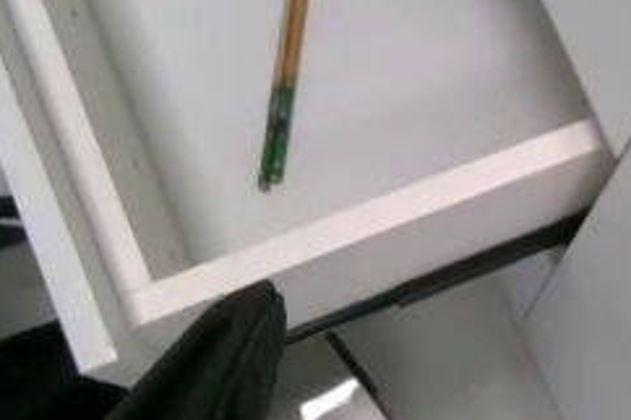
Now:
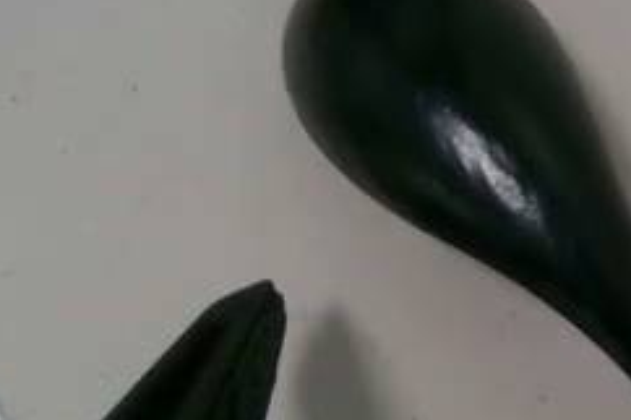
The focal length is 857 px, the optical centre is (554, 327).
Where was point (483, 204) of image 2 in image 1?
out of view
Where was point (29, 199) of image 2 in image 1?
out of view
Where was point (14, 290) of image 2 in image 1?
out of view
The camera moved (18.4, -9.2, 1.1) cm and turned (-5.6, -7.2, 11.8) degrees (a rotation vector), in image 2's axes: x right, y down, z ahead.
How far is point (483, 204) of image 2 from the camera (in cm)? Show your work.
In image 1: out of view, so can't triangulate
Depth by eye ~ 12.4 cm
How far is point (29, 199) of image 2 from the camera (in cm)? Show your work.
In image 1: out of view, so can't triangulate
Depth by eye ~ 14.7 cm
